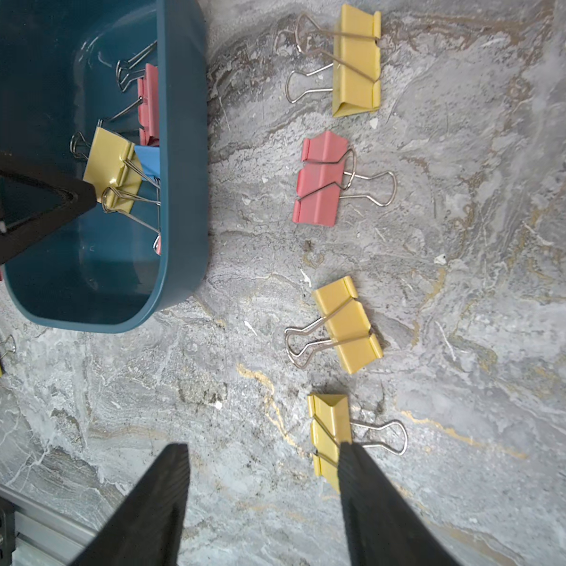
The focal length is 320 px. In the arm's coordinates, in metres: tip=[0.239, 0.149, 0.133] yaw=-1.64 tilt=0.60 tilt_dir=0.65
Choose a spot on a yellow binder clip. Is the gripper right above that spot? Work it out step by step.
Yellow binder clip: pixel (354, 89)
Going straight down, the gripper lands at: (339, 365)
Gap right in the picture ≈ 0.008 m
Gap up in the picture ≈ 0.151 m
Picture right, in the arm's axes = (cos(yaw), sin(yaw)) = (cos(-1.64), sin(-1.64)) = (-0.069, -0.998)
Picture up, in the arm's axes = (-sin(yaw), cos(yaw)) = (0.998, -0.069)
Move = gap right × picture right + gap up × picture up = 0.008 × (-0.069, -0.998) + 0.151 × (0.998, -0.069) = (0.150, -0.018) m
Target = tip + move = (0.239, 0.149) + (0.150, -0.018) = (0.389, 0.131) m
Length of the move = √(0.150² + (-0.018)²) = 0.151 m
Lined up (within 0.02 m)? 0.151 ≥ 0.02, so no
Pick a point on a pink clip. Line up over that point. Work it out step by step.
Pink clip: pixel (147, 85)
Going straight down, the gripper lands at: (339, 365)
Gap right in the picture ≈ -0.143 m
Gap up in the picture ≈ 0.183 m
Picture right, in the arm's axes = (cos(yaw), sin(yaw)) = (cos(-1.64), sin(-1.64)) = (-0.069, -0.998)
Picture up, in the arm's axes = (-sin(yaw), cos(yaw)) = (0.998, -0.069)
Move = gap right × picture right + gap up × picture up = -0.143 × (-0.069, -0.998) + 0.183 × (0.998, -0.069) = (0.193, 0.130) m
Target = tip + move = (0.239, 0.149) + (0.193, 0.130) = (0.432, 0.279) m
Length of the move = √(0.193² + 0.130²) = 0.233 m
Lined up already (within 0.02 m)? 0.233 ≥ 0.02, so no
